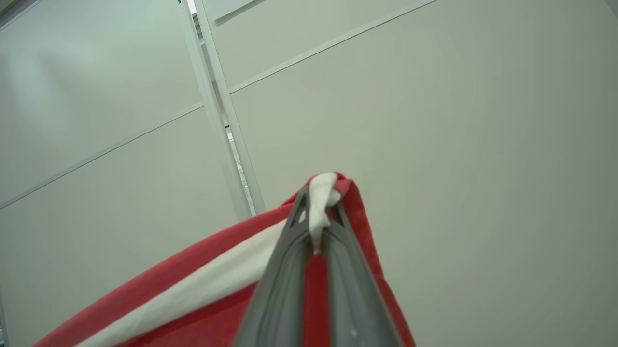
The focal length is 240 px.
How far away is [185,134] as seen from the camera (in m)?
0.699

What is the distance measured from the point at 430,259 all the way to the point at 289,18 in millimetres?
728

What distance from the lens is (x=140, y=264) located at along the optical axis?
0.689 metres

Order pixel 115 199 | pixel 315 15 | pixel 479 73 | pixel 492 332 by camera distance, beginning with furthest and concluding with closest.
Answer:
1. pixel 115 199
2. pixel 315 15
3. pixel 479 73
4. pixel 492 332

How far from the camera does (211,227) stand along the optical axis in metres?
0.660

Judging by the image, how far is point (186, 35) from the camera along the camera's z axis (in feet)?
2.314

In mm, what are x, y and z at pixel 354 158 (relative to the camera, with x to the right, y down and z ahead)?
(118, -36, 610)

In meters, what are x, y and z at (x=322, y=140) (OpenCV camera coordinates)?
(0.038, -0.085, 0.629)

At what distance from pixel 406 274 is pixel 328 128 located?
40.1 centimetres

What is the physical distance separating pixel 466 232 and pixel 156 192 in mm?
831

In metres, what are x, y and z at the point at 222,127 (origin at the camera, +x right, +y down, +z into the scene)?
(-0.243, -0.130, 0.679)

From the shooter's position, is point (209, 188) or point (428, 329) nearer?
point (428, 329)

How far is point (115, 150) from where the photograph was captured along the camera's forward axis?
739 mm

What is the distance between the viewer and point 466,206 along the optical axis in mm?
543

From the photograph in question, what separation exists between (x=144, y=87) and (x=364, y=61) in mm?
663

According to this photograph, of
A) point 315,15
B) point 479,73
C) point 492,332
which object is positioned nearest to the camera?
point 492,332

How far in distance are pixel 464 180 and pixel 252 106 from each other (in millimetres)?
573

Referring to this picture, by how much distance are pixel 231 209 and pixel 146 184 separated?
0.290 m

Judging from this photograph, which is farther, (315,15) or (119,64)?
(119,64)

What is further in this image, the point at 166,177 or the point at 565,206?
the point at 166,177

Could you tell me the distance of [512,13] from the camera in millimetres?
576

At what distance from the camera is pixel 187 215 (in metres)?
0.678

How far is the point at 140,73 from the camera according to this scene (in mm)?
730
